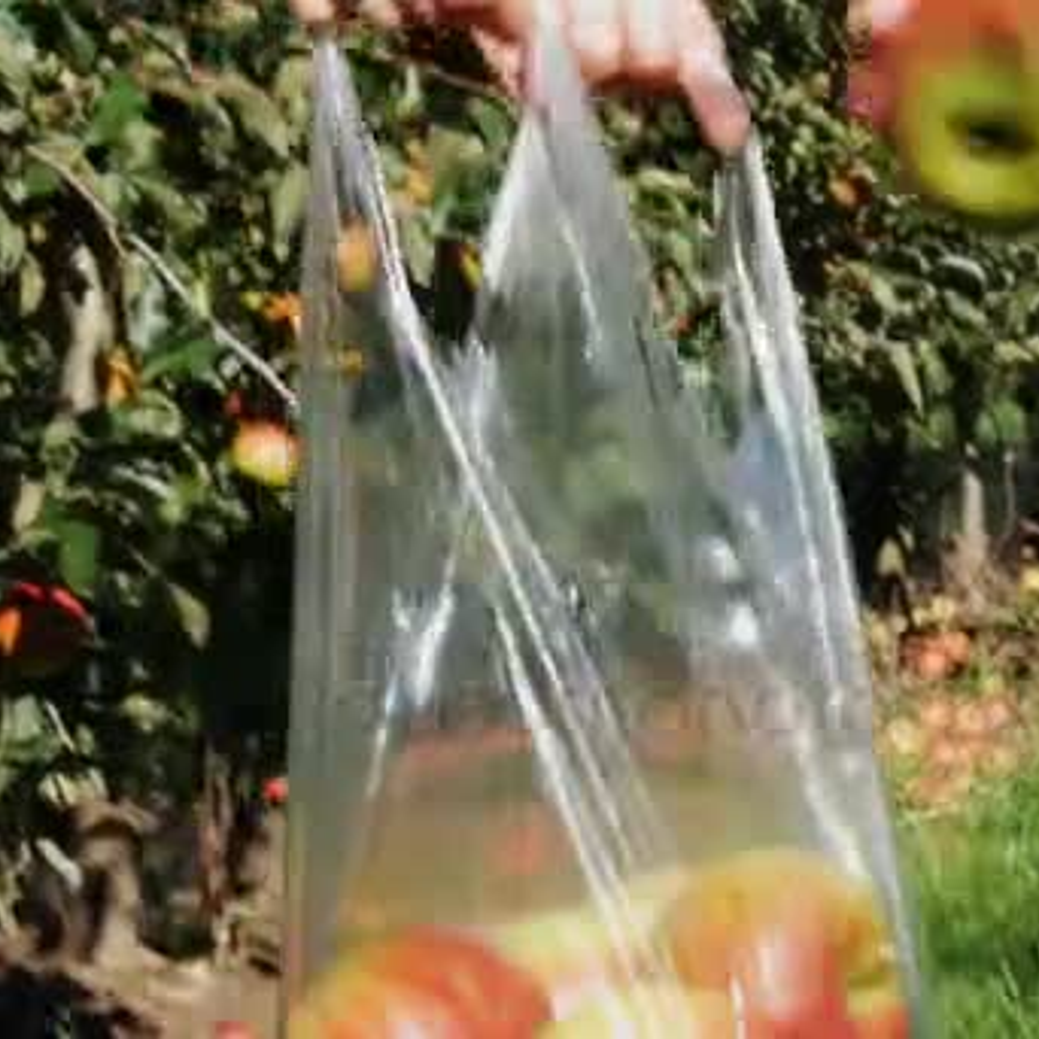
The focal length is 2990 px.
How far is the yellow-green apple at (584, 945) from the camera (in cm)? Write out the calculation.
Opposite edges: (493, 940), (680, 876)
Physical span: about 7.8 cm
Span in the image = sqrt((680 - 493)^2 + (940 - 876)^2) = 198 px
Depth = focal length * physical span / span in the image = 2990 * 7.8 / 198 = 117.8 cm
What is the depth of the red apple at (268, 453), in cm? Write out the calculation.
Opposite edges: (229, 453), (298, 453)
Physical span: about 5.3 cm
Span in the image = 298 - 229 = 69 px
Depth = focal length * physical span / span in the image = 2990 * 5.3 / 69 = 229.7 cm
